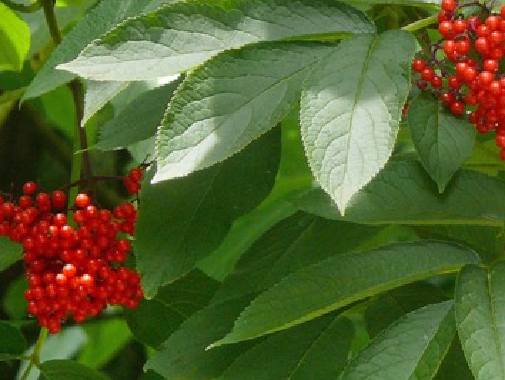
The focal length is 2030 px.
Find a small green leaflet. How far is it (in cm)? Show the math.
Pixel: (208, 33)
Endpoints: (60, 65), (363, 13)
Span in pixels = √((363 - 60)² + (65 - 13)²) = 307 px
Actual span ≈ 10.1 cm
Depth = focal length · actual span / span in pixels = 2030 · 10.1 / 307 = 66.8 cm
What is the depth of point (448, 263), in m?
0.74
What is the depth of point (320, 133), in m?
0.65
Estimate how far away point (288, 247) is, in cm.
84.0
